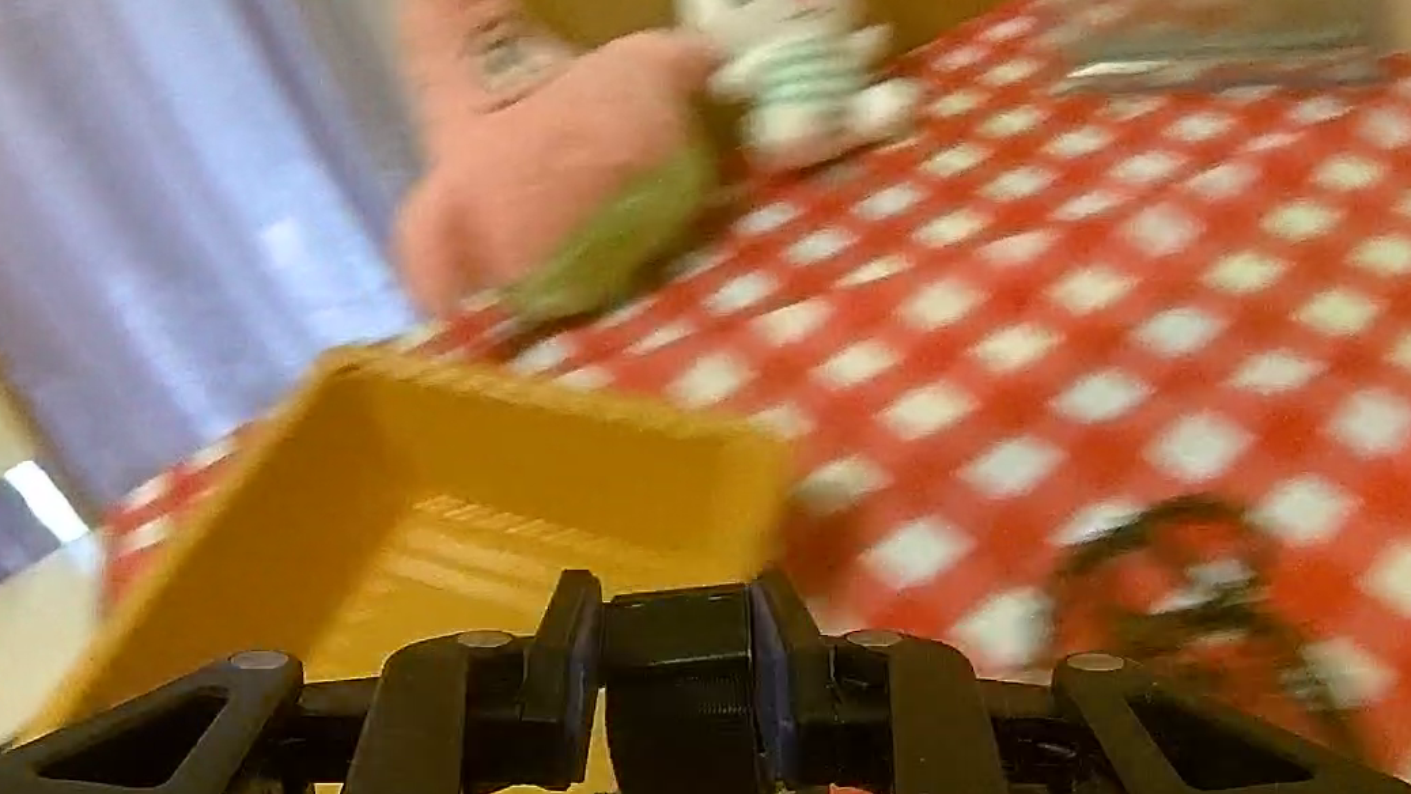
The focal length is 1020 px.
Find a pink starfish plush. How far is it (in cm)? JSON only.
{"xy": [566, 167], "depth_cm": 55.7}
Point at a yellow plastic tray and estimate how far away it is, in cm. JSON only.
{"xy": [415, 499], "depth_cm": 46.0}
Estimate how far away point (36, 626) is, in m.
1.231
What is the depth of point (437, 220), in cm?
56.4
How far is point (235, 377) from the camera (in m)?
1.507
